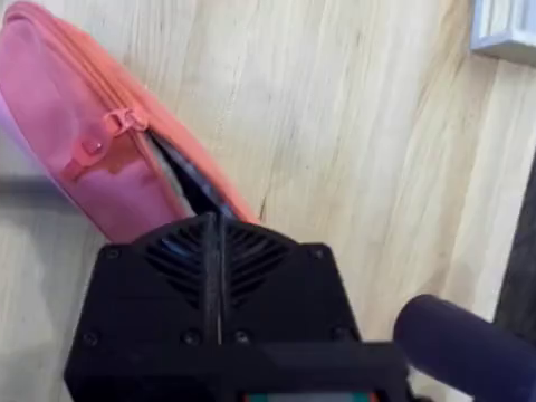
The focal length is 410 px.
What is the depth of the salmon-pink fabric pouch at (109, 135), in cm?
24.4
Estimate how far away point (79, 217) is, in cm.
29.4
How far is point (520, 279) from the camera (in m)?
1.754
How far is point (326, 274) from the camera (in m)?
0.146
